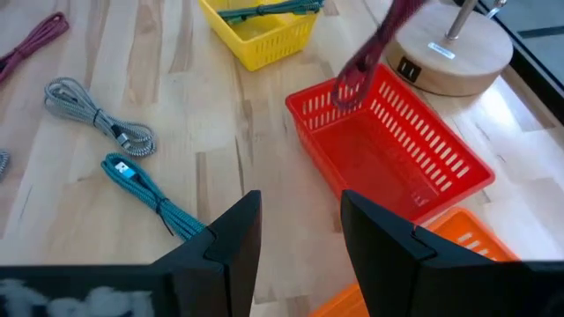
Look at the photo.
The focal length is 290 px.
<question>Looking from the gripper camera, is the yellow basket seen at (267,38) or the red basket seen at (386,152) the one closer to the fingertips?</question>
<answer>The red basket.</answer>
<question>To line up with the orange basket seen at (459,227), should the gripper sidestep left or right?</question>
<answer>Right.</answer>
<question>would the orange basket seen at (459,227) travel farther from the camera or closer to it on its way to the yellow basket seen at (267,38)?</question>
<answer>Farther.</answer>
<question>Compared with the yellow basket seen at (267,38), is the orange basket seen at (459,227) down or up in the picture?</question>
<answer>Down.</answer>
